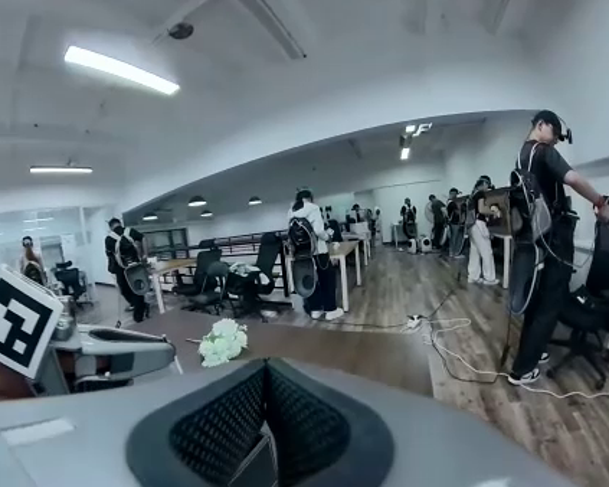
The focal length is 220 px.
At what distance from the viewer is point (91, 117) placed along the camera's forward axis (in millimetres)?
2502

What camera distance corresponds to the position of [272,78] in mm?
2648

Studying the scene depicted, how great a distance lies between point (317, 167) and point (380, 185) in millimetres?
1685

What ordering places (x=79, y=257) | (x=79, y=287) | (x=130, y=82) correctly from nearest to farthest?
(x=130, y=82) < (x=79, y=287) < (x=79, y=257)

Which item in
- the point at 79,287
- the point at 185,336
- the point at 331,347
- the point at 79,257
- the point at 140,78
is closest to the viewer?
the point at 331,347

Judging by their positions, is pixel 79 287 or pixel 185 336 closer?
pixel 185 336

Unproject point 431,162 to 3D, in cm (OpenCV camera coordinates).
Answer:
(317.2, -200.5, 501.8)

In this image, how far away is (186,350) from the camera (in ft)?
2.088

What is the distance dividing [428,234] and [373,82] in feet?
13.598

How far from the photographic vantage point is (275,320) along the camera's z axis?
252.3cm

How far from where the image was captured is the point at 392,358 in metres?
0.553

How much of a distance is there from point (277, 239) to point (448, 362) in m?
2.271

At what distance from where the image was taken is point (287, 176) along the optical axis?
468.9cm

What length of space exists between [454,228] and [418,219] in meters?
1.117

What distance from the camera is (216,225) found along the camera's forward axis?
194.27 inches

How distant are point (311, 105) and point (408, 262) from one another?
3.685 metres

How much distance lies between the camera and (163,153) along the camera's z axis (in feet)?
11.846

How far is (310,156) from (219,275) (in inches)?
140.73

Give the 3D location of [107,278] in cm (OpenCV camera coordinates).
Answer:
(-490.6, 85.8, 409.2)

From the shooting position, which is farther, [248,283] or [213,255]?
[213,255]

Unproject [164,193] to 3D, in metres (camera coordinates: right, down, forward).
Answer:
(-2.747, -1.031, 3.749)

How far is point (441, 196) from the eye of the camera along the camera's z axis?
5090 millimetres

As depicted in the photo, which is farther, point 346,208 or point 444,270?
point 346,208
